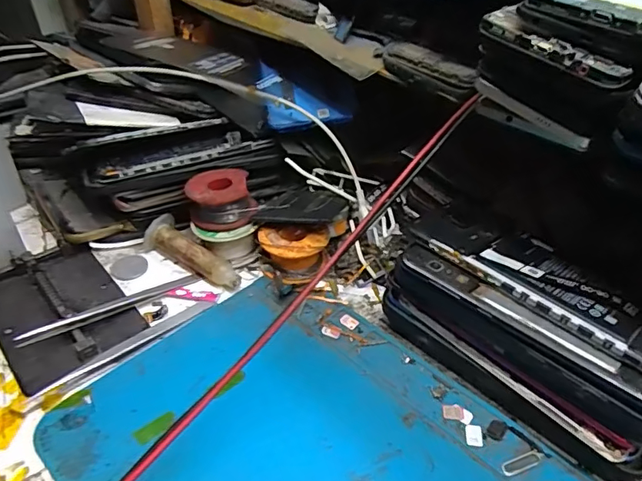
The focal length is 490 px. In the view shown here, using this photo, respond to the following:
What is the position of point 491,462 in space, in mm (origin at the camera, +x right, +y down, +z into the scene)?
(95, 124, 272)

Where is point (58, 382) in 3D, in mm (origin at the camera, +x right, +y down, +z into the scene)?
(-155, 84, 296)

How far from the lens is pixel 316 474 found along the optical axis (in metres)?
0.264

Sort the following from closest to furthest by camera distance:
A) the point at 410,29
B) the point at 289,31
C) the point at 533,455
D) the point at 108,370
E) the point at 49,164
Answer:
the point at 533,455, the point at 108,370, the point at 410,29, the point at 289,31, the point at 49,164

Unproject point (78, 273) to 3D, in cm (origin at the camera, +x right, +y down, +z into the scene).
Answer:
(-18.5, 2.5, 38.1)

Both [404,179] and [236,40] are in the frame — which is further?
[236,40]

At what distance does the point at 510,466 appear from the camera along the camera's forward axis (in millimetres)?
270

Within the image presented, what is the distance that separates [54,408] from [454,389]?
238 mm

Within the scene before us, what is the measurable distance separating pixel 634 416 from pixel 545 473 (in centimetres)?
6.4

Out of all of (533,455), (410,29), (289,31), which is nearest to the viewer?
(533,455)

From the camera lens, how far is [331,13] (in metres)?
0.396

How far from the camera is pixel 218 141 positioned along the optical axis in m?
0.425

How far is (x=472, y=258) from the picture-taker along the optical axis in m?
0.288

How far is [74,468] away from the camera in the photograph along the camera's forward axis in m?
0.263

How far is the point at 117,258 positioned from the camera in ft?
1.300

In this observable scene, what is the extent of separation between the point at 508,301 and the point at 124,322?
0.250 m

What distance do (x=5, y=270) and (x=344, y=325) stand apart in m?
0.253

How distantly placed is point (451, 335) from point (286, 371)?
0.348 ft

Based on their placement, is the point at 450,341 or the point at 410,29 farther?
the point at 410,29

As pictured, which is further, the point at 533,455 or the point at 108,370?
the point at 108,370

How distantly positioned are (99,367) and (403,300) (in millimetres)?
195

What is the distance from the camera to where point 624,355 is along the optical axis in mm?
235

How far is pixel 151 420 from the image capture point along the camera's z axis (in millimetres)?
287
